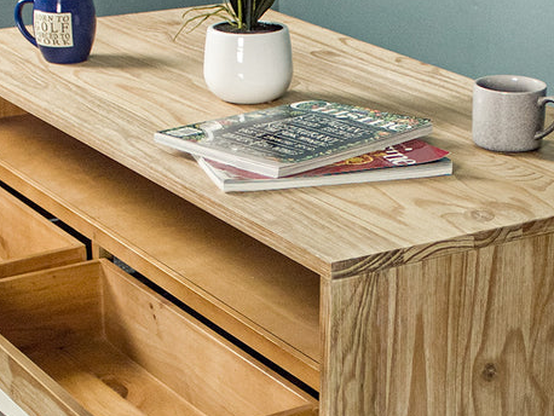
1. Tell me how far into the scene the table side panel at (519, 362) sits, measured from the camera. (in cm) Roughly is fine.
208 cm
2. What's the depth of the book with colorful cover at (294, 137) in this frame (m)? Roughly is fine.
2.21 m
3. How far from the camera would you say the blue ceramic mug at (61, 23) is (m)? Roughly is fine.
2.56 m
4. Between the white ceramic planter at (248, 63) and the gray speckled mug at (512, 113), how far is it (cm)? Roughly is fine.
39 cm
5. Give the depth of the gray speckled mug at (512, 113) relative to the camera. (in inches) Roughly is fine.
88 in
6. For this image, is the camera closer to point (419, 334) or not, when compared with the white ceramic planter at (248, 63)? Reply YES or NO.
YES
